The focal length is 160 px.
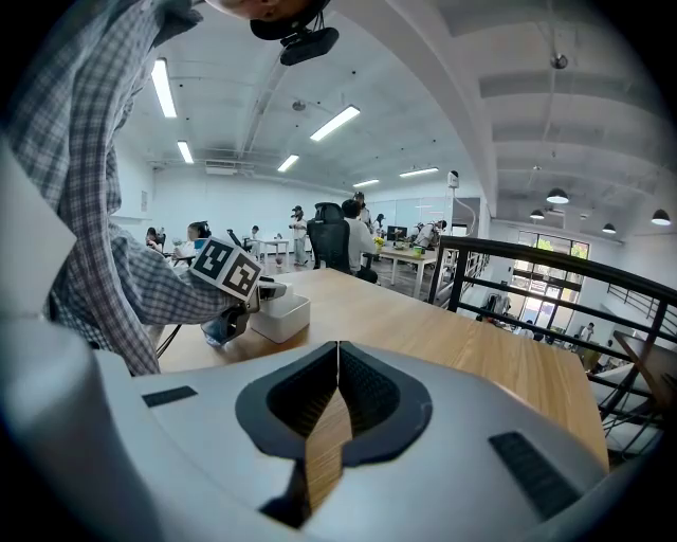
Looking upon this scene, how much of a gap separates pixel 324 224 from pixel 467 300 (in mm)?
2459

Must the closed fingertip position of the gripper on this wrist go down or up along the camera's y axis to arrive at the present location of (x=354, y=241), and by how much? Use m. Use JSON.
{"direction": "up", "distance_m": 0.266}

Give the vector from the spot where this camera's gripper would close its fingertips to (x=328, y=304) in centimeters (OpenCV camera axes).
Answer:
(-2.7, 8.1, 42.7)

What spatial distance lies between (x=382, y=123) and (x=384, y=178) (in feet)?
8.560

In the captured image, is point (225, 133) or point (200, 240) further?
point (225, 133)

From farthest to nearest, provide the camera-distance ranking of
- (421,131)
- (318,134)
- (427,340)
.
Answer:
(421,131), (318,134), (427,340)

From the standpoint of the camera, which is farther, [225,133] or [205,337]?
[225,133]

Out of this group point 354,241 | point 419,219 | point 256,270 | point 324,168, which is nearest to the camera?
point 256,270

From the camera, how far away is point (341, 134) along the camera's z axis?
3.643 metres

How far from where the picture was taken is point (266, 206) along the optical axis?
16.768 ft

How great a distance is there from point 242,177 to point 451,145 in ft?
20.992

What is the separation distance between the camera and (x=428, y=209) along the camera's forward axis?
4735mm

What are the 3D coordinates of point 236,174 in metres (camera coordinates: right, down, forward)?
(-3.365, -2.985, 4.352)

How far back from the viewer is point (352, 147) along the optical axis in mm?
4314

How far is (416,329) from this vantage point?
15.65 inches

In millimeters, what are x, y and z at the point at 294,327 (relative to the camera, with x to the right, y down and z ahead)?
(-102, 146, 351)

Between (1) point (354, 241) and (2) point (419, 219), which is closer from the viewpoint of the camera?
(1) point (354, 241)

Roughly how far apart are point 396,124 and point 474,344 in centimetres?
451.0

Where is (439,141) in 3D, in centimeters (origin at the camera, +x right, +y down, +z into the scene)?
(269.7, -330.0, 323.6)

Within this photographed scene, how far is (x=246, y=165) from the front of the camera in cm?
417.8

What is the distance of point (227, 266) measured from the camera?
0.191 meters

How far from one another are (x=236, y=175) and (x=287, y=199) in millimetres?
1938

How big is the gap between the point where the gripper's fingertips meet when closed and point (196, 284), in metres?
0.214

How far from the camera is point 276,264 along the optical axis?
13.750 feet

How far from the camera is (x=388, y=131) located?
329.5 cm

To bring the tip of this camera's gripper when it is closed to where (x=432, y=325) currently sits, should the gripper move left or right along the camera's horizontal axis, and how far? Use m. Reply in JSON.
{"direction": "right", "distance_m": 0.280}

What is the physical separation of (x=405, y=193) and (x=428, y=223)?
88.97 inches
